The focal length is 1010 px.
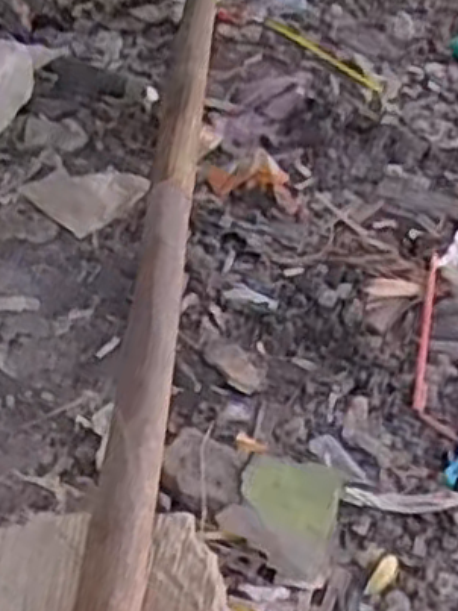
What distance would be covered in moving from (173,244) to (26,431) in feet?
0.736

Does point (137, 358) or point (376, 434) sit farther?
point (376, 434)

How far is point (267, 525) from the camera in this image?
83.8 centimetres

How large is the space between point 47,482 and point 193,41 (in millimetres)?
602

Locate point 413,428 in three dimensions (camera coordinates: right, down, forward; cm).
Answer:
(17.6, 11.9, 98.7)

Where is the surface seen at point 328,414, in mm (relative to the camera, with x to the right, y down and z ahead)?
(94, 105, 975)

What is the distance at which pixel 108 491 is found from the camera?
2.458 feet

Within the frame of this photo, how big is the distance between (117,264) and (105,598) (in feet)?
1.602

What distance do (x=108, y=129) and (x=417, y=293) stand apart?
44.2 cm

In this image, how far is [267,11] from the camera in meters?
1.548

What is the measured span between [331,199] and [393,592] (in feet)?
1.738

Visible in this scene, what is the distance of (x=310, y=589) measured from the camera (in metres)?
0.806

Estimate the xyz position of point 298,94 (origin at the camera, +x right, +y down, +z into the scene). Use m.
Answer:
(0.090, -0.277, 1.339)

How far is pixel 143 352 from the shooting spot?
826mm

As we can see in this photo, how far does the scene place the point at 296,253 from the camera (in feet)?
3.761

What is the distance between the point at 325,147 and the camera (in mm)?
1278

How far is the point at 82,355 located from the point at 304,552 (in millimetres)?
300

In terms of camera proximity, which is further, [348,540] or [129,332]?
[129,332]

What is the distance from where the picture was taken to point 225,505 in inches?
33.34

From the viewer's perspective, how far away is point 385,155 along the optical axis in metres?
1.308

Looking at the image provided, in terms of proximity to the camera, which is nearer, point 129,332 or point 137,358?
point 137,358
